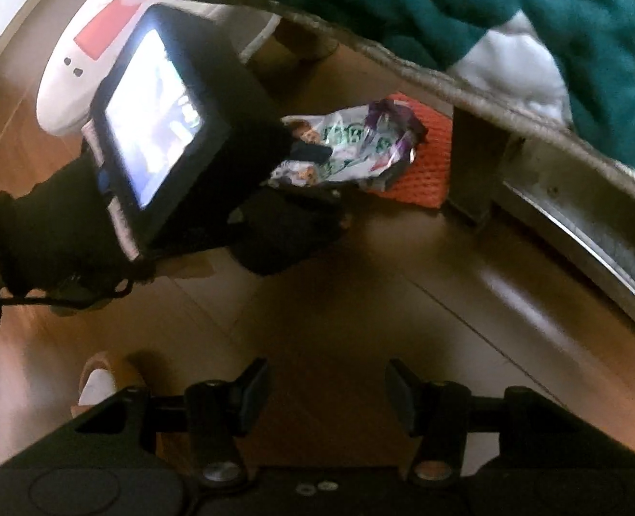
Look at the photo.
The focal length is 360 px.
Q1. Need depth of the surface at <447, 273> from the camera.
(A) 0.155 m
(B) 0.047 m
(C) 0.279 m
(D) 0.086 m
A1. C

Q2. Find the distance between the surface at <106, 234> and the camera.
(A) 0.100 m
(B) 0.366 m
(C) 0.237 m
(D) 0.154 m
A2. D

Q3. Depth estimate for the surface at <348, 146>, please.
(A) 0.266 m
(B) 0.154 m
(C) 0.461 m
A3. A

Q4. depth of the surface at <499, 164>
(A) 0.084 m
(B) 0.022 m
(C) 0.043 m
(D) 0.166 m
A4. D

